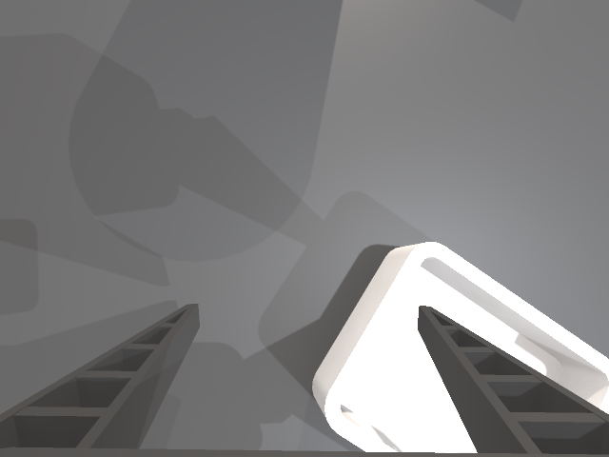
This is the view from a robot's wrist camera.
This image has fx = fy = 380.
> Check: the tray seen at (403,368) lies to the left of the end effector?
no
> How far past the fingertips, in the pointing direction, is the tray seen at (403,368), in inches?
0.6 in
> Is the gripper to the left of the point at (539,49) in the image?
yes
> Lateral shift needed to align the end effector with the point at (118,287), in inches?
left by 2.8 in
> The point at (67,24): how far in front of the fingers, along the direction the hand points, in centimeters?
4.7 cm
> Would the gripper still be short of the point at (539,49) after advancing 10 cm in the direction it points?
no
